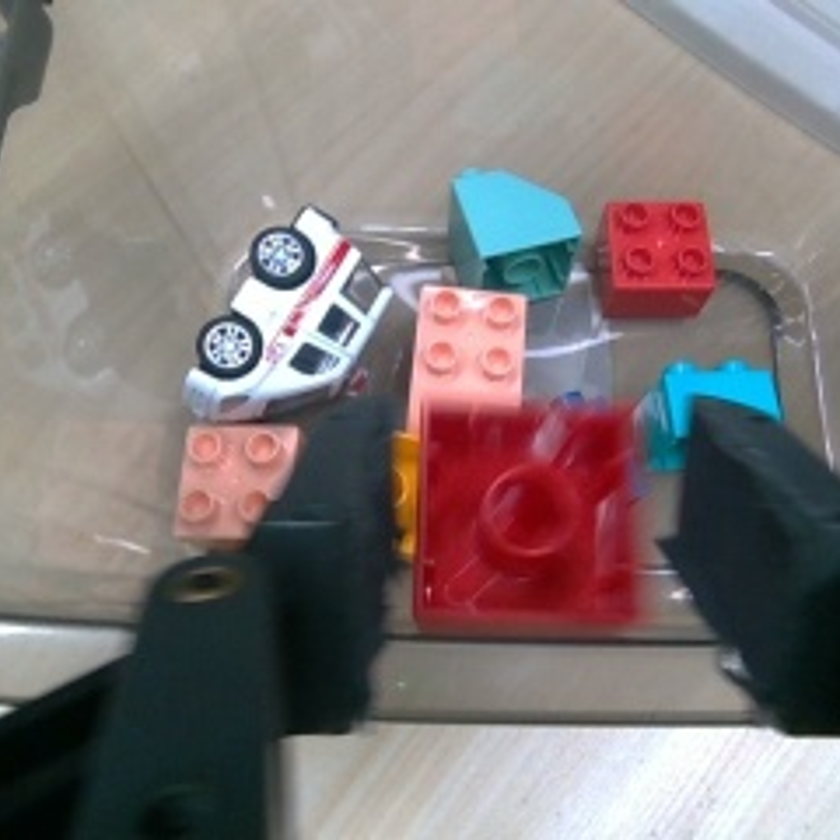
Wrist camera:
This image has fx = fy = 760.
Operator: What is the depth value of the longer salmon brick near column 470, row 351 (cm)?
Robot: about 21.9 centimeters
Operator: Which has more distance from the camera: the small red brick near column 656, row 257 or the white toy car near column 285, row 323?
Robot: the small red brick
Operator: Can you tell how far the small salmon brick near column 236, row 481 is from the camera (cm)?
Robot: about 20.4 centimeters
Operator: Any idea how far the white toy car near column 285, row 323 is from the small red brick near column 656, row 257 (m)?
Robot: about 0.112 meters
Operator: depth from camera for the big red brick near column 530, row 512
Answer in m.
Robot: about 0.097 meters
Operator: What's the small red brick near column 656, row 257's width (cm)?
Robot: about 3.5 centimeters
